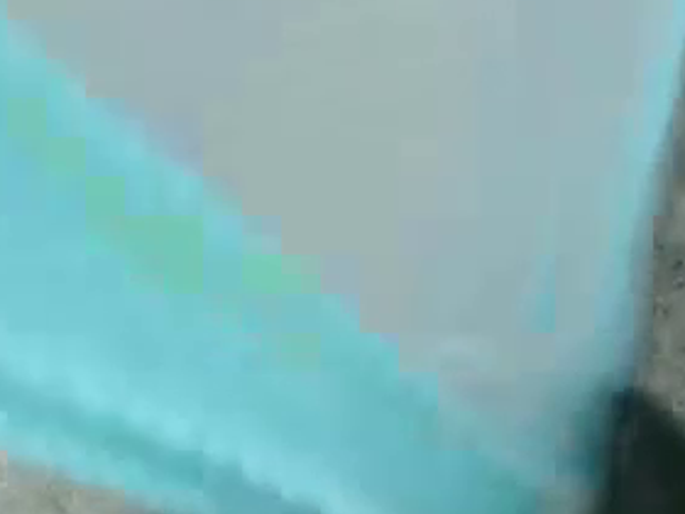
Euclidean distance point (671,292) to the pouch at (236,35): 8.5 cm
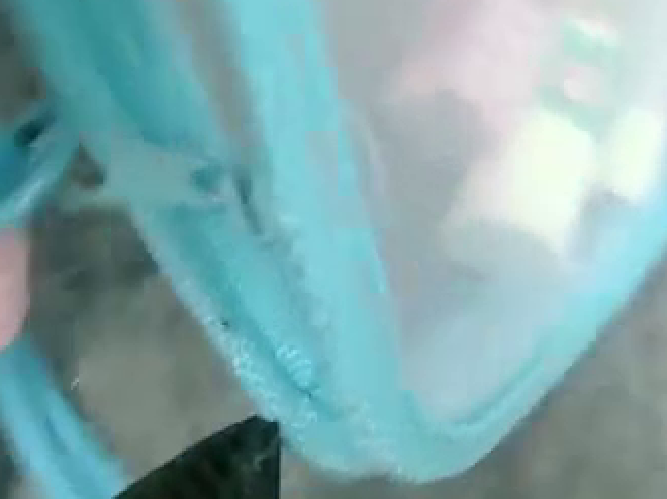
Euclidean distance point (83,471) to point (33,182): 5.4 cm
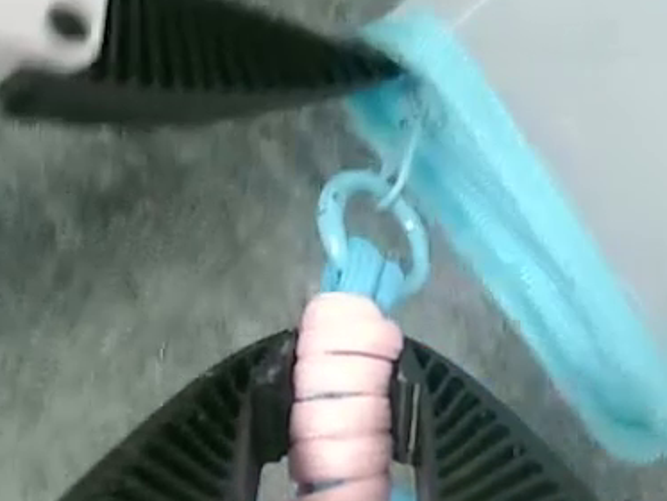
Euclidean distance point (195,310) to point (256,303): 1.8 cm
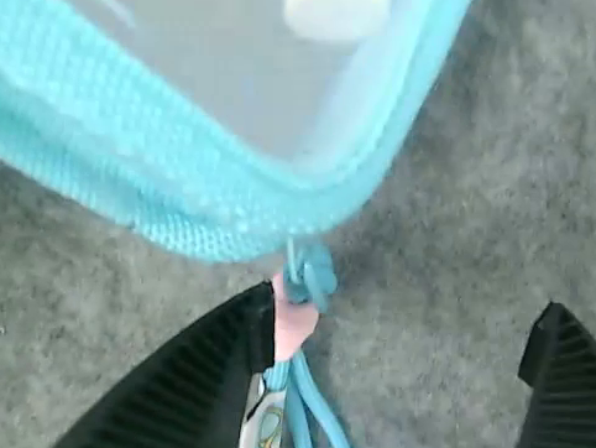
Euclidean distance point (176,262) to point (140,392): 8.9 cm
